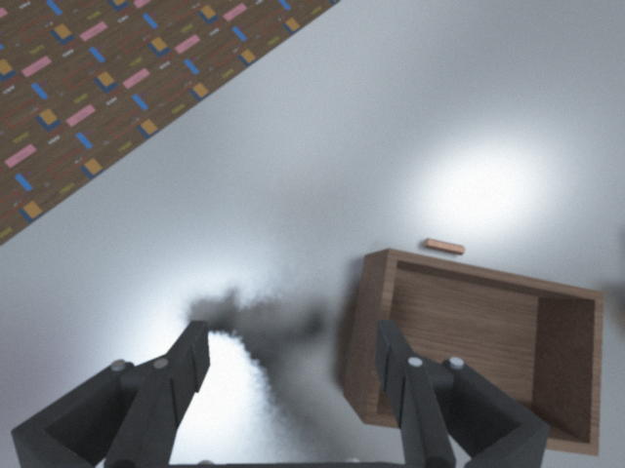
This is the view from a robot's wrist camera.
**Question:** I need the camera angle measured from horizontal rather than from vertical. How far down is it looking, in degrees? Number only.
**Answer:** 78

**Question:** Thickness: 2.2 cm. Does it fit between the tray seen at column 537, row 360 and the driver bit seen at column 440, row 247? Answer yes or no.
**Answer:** no

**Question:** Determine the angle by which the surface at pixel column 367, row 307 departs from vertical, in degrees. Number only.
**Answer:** 0

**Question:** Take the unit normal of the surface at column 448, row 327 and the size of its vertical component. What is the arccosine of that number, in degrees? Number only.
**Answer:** 0

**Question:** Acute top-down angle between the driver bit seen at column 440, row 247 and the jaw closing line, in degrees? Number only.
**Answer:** 11

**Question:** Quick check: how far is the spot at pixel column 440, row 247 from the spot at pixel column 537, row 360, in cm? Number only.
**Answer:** 11.2

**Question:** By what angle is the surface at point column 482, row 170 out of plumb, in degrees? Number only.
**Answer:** 90

